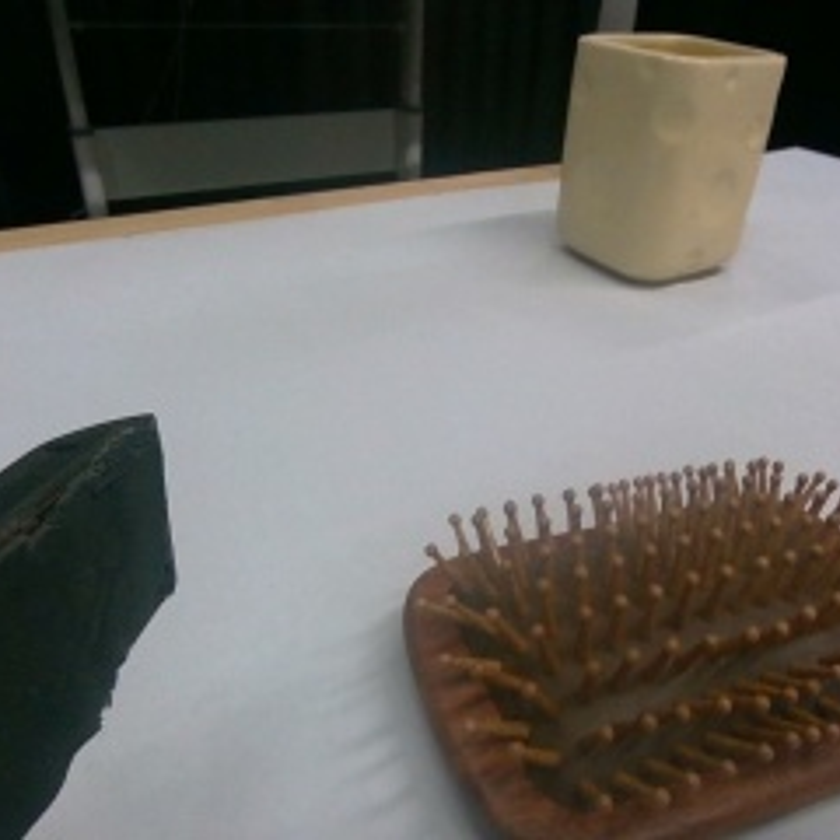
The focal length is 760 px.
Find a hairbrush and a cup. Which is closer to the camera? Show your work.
Hairbrush: pixel (687, 663), depth ≈ 17.3 cm
Cup: pixel (670, 92), depth ≈ 34.8 cm
Compare the depths: 17.3 < 34.8
Answer: hairbrush
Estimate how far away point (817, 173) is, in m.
0.63
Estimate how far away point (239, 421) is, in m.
0.27
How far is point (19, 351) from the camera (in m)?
0.31
